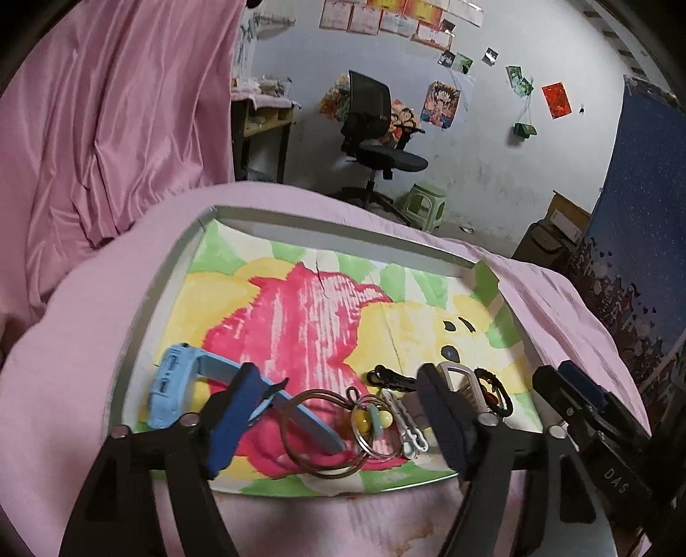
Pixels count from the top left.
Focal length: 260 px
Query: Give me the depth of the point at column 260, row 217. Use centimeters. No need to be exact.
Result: About 26 cm from the camera.
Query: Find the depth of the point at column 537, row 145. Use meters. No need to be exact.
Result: It's about 1.52 m away.
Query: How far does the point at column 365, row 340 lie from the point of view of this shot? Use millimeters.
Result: Its depth is about 214 mm.
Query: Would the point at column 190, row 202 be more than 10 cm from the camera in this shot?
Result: yep
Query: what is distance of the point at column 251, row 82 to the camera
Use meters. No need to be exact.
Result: The point at column 251, row 82 sits about 1.00 m away.
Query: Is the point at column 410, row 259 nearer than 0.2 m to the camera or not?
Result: nope
